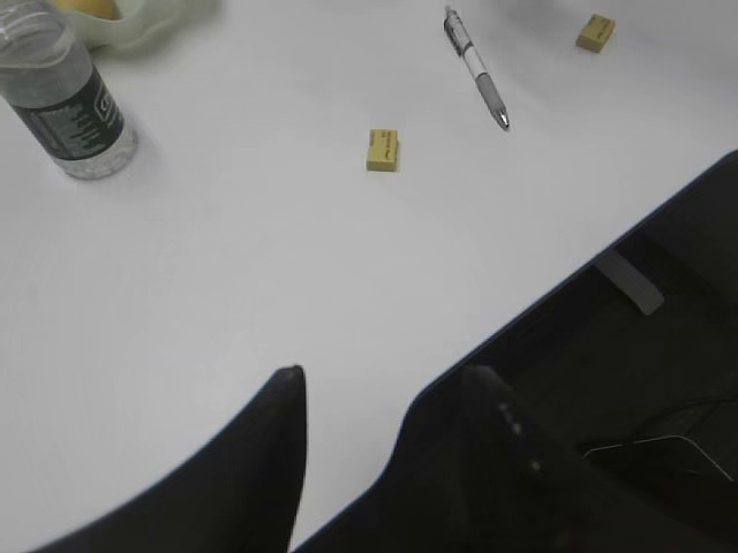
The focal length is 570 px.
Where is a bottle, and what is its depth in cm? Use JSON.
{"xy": [65, 104], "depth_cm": 36.2}
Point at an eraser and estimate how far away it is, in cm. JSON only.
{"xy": [384, 151], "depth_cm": 41.7}
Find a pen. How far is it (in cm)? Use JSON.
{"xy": [477, 69], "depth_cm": 47.3}
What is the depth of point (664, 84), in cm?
46.0
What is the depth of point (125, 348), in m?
0.355
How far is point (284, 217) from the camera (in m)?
0.403
